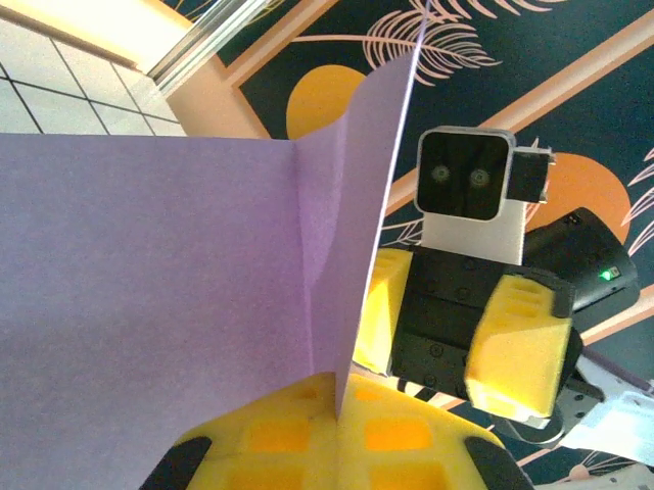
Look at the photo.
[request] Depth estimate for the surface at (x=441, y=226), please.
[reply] 21.0 cm.
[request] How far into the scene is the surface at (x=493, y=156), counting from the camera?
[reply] 18.7 cm.
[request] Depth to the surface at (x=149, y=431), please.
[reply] 13.8 cm.
